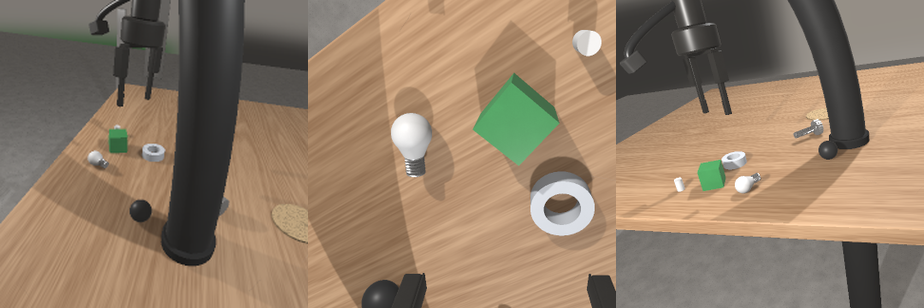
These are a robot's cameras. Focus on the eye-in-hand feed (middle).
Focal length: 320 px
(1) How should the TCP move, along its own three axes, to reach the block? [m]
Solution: right: 0.007, up: 0.050, forward: 0.097
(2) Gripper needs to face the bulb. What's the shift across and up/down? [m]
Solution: left: 0.073, up: 0.027
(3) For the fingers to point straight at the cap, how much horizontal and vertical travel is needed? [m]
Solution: right: 0.054, up: 0.100
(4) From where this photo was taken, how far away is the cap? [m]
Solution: 0.214
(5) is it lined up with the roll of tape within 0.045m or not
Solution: No.
